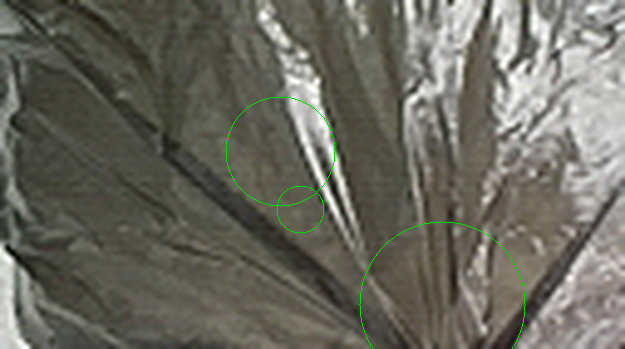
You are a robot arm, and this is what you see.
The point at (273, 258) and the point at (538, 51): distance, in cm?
9.9 cm
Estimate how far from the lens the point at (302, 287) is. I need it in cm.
13.1 cm
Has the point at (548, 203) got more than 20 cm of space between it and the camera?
no
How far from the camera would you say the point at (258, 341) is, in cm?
13.6 cm
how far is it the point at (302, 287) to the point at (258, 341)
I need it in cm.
2.2 cm
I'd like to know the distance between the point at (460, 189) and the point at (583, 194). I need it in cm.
3.6 cm
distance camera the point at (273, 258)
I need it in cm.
13.5 cm
